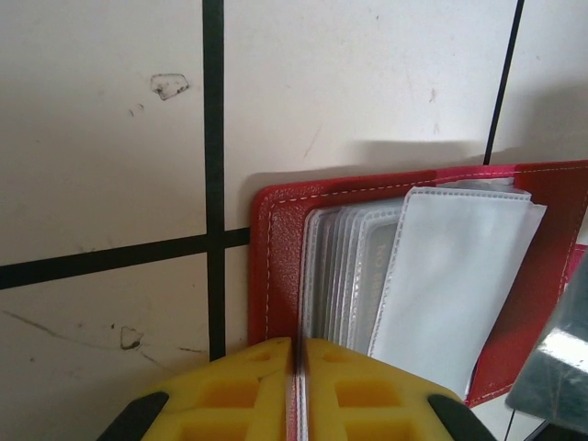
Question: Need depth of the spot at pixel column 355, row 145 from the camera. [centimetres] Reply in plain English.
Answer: From where the picture was taken, the spot at pixel column 355, row 145 is about 9 centimeters away.

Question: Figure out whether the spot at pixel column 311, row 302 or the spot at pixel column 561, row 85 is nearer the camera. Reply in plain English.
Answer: For the spot at pixel column 561, row 85 versus the spot at pixel column 311, row 302, closer to the camera is the spot at pixel column 311, row 302.

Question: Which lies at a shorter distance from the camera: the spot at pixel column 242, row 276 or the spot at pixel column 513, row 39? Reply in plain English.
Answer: Of the spot at pixel column 513, row 39 and the spot at pixel column 242, row 276, the one nearer the lens is the spot at pixel column 242, row 276.

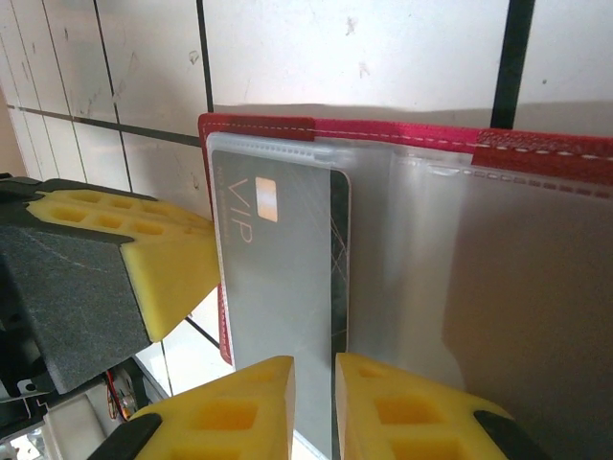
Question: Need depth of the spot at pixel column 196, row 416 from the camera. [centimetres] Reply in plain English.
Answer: From where the picture was taken, the spot at pixel column 196, row 416 is about 7 centimeters away.

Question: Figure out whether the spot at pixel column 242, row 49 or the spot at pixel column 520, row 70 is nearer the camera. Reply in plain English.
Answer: For the spot at pixel column 520, row 70 versus the spot at pixel column 242, row 49, closer to the camera is the spot at pixel column 520, row 70.

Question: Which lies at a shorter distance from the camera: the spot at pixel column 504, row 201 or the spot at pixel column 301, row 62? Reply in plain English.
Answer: Of the spot at pixel column 301, row 62 and the spot at pixel column 504, row 201, the one nearer the lens is the spot at pixel column 504, row 201.

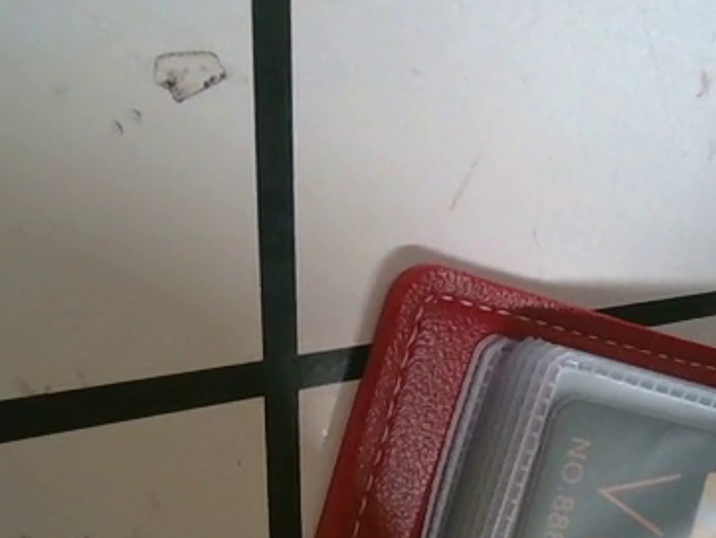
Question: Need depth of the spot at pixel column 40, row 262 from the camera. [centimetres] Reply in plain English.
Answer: From where the picture was taken, the spot at pixel column 40, row 262 is about 7 centimeters away.

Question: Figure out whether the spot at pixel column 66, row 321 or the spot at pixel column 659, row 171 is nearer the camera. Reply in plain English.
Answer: For the spot at pixel column 659, row 171 versus the spot at pixel column 66, row 321, closer to the camera is the spot at pixel column 66, row 321.

